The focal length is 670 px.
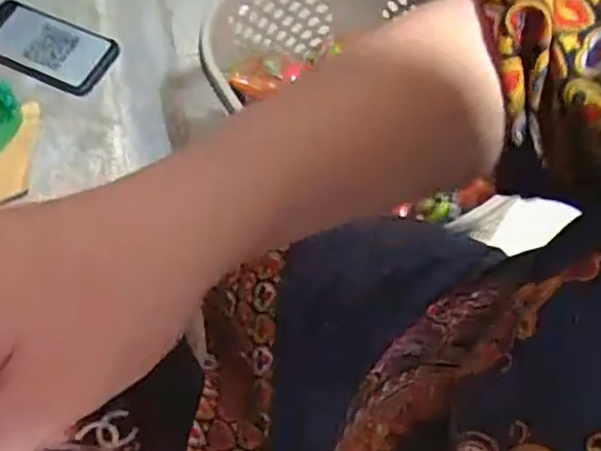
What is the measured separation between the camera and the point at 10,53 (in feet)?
2.667

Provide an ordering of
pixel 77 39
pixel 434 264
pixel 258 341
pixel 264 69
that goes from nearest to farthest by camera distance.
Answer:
pixel 434 264 < pixel 258 341 < pixel 77 39 < pixel 264 69

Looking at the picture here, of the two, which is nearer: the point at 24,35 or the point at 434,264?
the point at 434,264

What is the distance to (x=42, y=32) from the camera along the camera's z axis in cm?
81.8

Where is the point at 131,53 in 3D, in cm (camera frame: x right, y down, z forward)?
(-27.6, -27.8, 118.1)

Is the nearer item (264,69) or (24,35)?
(24,35)

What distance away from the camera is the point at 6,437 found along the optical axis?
176 millimetres

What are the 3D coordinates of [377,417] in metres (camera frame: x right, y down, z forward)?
(0.043, 0.107, 0.361)

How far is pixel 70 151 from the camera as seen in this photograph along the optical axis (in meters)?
0.756

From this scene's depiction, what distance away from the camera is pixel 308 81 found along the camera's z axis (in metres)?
0.279

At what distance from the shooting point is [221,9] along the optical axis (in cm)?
89.3

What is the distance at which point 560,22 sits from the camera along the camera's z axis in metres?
0.276

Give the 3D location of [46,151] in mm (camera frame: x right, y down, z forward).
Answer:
(-271, -76, 760)

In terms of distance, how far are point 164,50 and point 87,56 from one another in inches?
22.07

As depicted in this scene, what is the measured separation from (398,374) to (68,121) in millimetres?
544

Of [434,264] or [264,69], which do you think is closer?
[434,264]

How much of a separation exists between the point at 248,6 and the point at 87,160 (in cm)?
31.9

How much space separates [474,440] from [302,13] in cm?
83.3

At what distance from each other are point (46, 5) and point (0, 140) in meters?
0.212

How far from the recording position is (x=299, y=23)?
39.32 inches

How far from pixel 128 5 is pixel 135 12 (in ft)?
0.090

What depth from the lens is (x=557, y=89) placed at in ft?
0.887

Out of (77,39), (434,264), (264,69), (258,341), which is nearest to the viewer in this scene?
(434,264)
